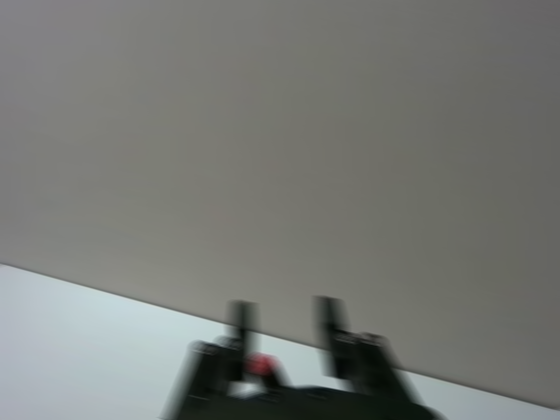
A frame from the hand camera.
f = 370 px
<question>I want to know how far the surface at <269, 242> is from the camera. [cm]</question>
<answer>Around 36.0 centimeters.</answer>
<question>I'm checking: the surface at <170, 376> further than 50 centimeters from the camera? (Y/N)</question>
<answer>N</answer>
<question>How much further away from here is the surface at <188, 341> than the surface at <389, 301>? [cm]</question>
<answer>It's 9.9 centimeters deeper.</answer>
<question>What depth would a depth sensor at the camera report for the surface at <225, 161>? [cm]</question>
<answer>It's about 33.5 centimeters away.</answer>
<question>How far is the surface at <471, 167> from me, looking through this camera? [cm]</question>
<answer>The depth is 24.5 centimeters.</answer>
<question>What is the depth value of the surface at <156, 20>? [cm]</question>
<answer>Close to 29.6 centimeters.</answer>
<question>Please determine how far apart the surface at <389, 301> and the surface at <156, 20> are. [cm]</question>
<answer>Roughly 31.4 centimeters in a straight line.</answer>
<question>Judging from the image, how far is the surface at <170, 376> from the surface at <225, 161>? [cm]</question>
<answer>It's about 24.1 centimeters.</answer>
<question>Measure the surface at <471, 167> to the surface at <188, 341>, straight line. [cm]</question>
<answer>Close to 35.1 centimeters.</answer>
